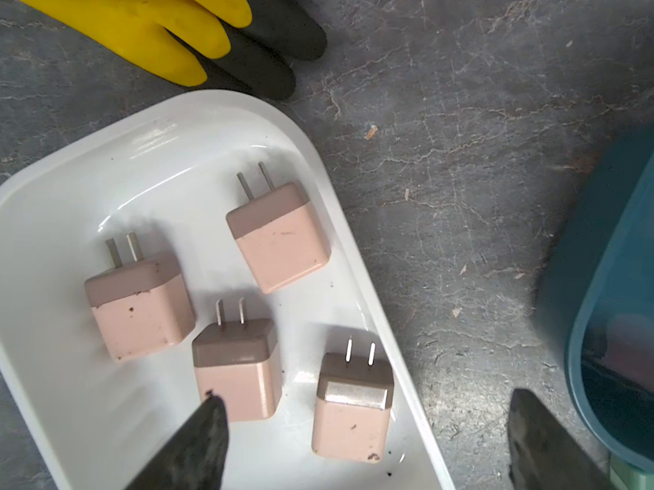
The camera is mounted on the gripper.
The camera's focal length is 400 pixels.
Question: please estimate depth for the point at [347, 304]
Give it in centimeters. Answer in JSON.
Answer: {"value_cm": 23.8}

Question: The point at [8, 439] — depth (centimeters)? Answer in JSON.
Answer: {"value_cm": 27.6}

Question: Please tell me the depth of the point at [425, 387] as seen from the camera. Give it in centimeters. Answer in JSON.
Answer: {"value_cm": 24.5}

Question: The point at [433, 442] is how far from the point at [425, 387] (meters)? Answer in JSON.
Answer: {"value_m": 0.067}

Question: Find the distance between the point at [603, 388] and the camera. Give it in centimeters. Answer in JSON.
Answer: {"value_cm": 22.2}

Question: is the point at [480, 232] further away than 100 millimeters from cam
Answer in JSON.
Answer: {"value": true}

